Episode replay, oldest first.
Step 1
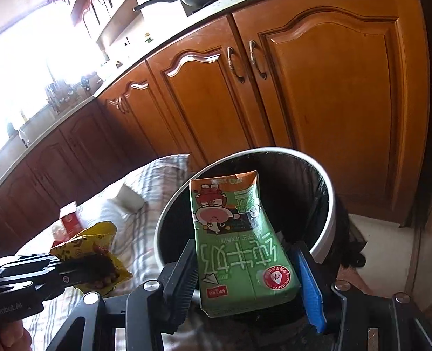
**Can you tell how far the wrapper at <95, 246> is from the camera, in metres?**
0.142 m from the camera.

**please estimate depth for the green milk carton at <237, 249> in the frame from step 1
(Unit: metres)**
Looks like 0.107 m.

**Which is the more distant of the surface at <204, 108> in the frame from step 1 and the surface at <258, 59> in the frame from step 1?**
The surface at <204, 108> in the frame from step 1.

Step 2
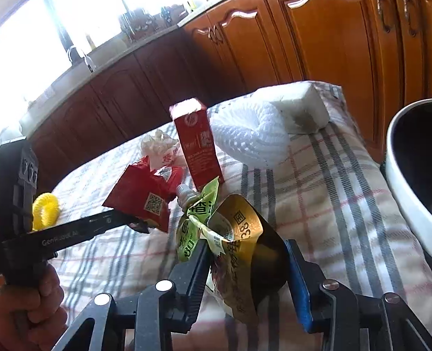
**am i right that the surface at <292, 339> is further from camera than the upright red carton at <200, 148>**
No

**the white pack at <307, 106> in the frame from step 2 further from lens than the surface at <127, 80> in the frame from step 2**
No

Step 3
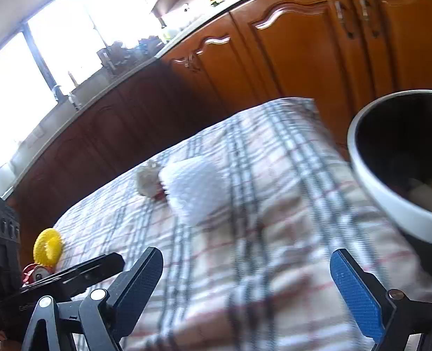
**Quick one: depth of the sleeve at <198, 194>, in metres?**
Maybe 0.208 m.

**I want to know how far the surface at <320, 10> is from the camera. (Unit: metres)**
About 0.415 m.

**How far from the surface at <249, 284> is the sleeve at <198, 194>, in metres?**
It's about 0.099 m.

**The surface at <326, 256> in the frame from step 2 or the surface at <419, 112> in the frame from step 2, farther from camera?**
the surface at <419, 112> in the frame from step 2

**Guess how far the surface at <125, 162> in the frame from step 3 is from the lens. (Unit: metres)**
Roughly 1.480 m.

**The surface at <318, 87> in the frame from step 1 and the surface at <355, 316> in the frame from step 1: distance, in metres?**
I get 0.524 m.

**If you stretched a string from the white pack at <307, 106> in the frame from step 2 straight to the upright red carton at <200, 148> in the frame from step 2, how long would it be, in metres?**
I'd say 0.108 m.

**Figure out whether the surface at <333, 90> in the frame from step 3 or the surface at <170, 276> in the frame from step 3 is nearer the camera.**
Should be the surface at <170, 276> in the frame from step 3.

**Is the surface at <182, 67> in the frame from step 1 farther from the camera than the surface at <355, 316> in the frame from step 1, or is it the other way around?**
It's the surface at <182, 67> in the frame from step 1.

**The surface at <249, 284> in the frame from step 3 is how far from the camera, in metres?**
Depth: 0.141 m.

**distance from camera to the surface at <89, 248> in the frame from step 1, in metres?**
Looks like 0.139 m.

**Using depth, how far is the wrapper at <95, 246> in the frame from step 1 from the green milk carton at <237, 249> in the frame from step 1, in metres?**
roughly 0.112 m

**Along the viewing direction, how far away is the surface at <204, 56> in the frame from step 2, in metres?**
Roughly 1.251 m from the viewpoint.

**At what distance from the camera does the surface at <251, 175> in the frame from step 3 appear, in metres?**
It's roughly 0.256 m from the lens.

